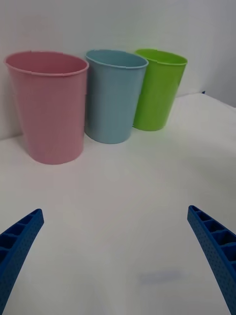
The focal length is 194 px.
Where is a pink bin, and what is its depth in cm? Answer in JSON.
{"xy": [49, 108], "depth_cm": 38.6}
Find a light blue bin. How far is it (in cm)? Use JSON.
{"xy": [114, 98], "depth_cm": 48.8}
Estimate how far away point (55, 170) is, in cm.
47.2
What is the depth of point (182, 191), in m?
0.46
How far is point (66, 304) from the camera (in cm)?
26.8
